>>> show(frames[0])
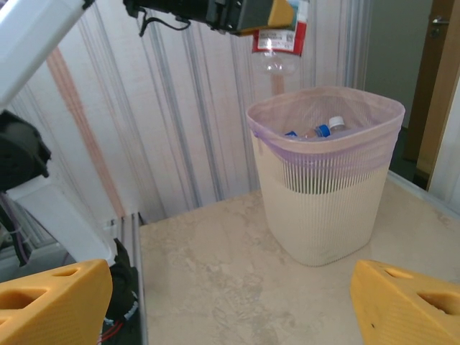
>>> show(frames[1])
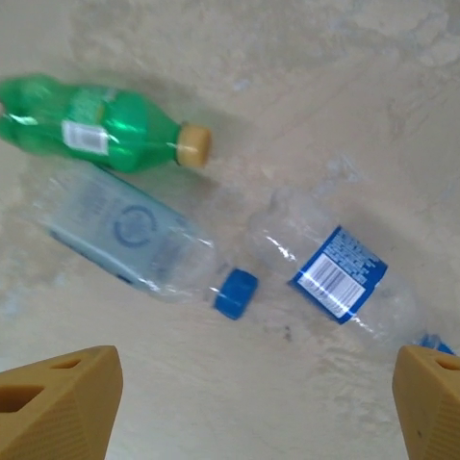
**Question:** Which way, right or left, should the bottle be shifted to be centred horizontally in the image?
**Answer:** Right.

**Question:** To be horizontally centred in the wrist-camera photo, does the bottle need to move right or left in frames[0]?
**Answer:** Left.

